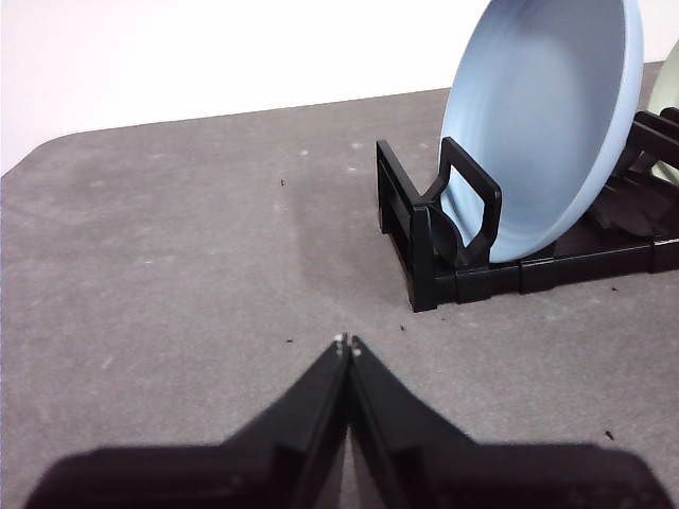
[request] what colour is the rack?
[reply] black
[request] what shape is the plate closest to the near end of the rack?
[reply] round
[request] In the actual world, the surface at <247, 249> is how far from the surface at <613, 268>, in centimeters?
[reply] 27.6cm.
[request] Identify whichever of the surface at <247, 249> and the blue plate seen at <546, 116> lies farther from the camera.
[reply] The surface at <247, 249>.
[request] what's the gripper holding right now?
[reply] nothing
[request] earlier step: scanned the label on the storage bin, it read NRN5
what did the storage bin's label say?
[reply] NRN5
